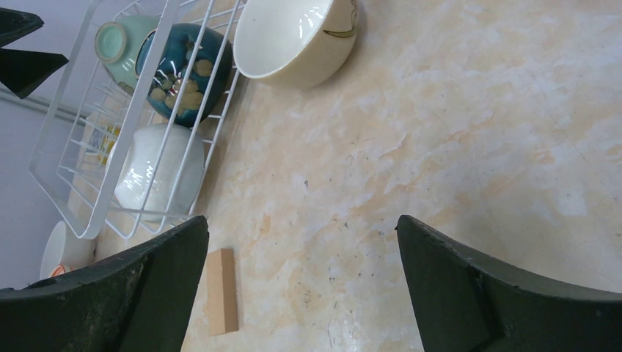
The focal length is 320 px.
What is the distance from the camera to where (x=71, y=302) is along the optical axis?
0.062 m

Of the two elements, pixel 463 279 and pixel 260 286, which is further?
pixel 260 286

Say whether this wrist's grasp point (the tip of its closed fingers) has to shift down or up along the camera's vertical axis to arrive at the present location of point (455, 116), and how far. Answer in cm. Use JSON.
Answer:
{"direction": "up", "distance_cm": 6.0}

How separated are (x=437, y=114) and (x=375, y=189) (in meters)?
0.067

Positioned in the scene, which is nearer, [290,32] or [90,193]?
[290,32]

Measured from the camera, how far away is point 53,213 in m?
0.759

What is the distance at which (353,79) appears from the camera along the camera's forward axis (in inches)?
10.67

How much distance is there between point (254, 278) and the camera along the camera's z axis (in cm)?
28.6

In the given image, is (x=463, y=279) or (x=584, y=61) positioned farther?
(x=584, y=61)

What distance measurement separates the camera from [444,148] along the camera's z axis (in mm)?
206

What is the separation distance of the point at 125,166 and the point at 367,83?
246 millimetres

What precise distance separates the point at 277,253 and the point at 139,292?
0.633 ft

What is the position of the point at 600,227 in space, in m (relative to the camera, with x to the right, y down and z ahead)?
(0.137, 0.023, 0.148)

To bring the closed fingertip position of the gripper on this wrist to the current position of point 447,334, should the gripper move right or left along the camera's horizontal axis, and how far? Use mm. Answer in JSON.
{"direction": "right", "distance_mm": 46}

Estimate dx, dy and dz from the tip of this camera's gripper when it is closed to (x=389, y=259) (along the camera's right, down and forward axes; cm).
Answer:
(5.6, 3.3, 6.2)

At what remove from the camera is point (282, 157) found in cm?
30.3

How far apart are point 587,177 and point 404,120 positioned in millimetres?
109

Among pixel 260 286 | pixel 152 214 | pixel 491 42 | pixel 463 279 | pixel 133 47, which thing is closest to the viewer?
pixel 463 279

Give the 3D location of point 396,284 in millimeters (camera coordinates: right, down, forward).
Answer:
(55, 68, 203)

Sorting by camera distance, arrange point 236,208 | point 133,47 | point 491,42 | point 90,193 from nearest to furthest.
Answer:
point 491,42 → point 236,208 → point 133,47 → point 90,193

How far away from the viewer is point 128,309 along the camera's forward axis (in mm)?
82

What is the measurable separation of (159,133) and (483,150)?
297 millimetres

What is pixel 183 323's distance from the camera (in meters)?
0.117

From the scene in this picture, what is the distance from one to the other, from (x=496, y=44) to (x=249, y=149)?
23.7cm

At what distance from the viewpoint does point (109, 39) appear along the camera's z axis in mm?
408

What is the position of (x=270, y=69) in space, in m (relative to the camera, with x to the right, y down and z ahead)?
(-0.037, -0.099, 0.289)

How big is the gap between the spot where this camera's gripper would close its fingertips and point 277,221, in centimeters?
14.0
